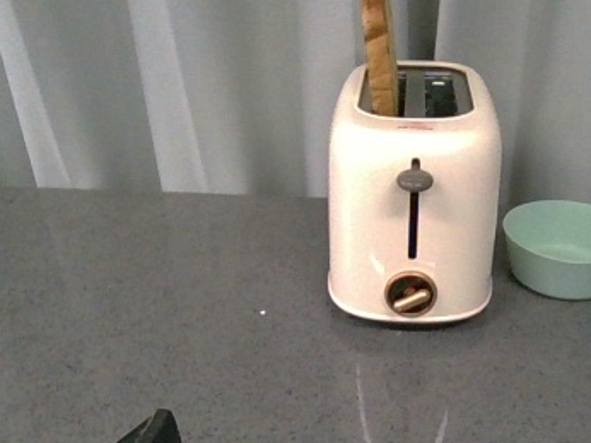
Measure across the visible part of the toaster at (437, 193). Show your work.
Actual span ~ 12.4 cm
Edge pixels: (328, 193), (497, 193)
Span in the image = 497 - 328 = 169 px
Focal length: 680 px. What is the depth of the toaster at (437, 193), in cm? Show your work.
Distance = focal length * actual span / span in the image = 680 * 12.4 / 169 = 49.9 cm
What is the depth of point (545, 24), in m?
0.674
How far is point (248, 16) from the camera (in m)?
0.695
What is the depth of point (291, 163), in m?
0.776
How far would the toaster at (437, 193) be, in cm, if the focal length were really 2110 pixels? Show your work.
Distance = focal length * actual span / span in the image = 2110 * 12.4 / 169 = 154.8 cm
